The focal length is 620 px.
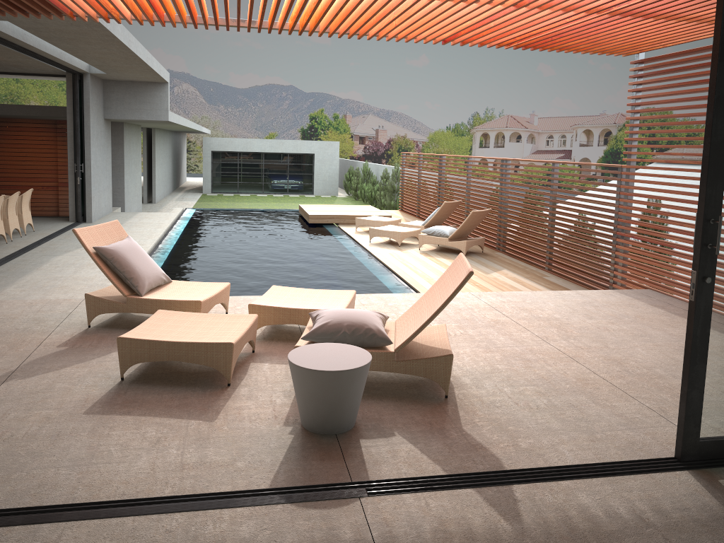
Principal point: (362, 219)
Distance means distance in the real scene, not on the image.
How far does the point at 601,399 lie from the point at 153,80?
1324cm

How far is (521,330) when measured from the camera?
18.1ft

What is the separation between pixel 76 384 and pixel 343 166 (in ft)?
109

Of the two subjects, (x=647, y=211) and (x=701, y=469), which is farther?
(x=647, y=211)

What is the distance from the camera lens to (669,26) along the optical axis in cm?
592

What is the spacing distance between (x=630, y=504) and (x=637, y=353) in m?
2.40

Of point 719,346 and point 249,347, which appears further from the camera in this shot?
point 249,347

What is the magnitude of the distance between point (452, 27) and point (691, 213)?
11.5 metres

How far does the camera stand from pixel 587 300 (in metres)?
6.71

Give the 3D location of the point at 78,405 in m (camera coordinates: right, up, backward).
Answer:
(-1.67, -1.10, -3.69)

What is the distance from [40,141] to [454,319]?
51.6ft

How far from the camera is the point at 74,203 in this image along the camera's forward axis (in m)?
13.8

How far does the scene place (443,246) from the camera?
12097 mm

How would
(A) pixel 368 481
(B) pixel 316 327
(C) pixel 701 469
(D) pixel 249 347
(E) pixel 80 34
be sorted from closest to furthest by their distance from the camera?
(A) pixel 368 481
(C) pixel 701 469
(B) pixel 316 327
(D) pixel 249 347
(E) pixel 80 34

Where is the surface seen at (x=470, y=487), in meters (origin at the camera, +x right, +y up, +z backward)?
(0.50, -1.24, -2.89)

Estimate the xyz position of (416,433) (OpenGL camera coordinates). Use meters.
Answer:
(0.30, -1.19, -3.47)

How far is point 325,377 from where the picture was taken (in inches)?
130

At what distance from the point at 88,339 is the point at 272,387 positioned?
1808mm

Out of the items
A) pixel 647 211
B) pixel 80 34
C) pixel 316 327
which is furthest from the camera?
pixel 80 34

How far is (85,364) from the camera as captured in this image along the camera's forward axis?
14.3 ft

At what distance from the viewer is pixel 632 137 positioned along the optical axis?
778 centimetres

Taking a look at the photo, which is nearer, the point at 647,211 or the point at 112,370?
the point at 112,370

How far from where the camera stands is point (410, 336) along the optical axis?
12.9ft
